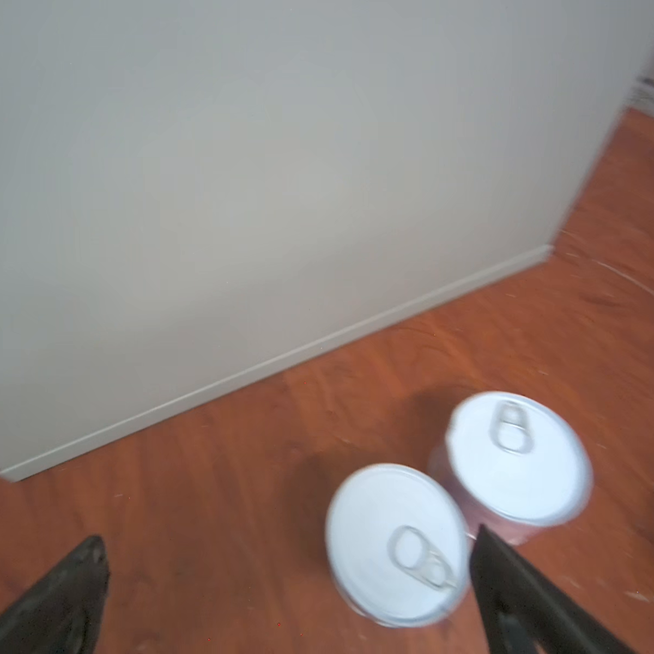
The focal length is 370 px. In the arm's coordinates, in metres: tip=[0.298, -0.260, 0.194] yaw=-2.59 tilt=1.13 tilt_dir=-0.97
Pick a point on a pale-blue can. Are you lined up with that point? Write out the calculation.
Pale-blue can: pixel (397, 544)
Where the gripper would land if lowered straight down: (316, 609)
Error right in the image ≈ 0.048 m
Error up in the image ≈ 0.023 m
Image right, in the arm's axes = (cos(yaw), sin(yaw)) = (cos(-2.59), sin(-2.59)) = (-0.852, -0.524)
Image up, in the arm's axes = (-sin(yaw), cos(yaw)) = (0.524, -0.852)
Move = error right × image right + error up × image up = 0.048 × (-0.852, -0.524) + 0.023 × (0.524, -0.852) = (-0.029, -0.045) m
Target = tip + move = (0.298, -0.260) + (-0.029, -0.045) = (0.269, -0.305) m
Distance to move = √((-0.029)² + (-0.045)²) = 0.054 m
Lined up (within 0.02 m)? 0.054 ≥ 0.02, so no
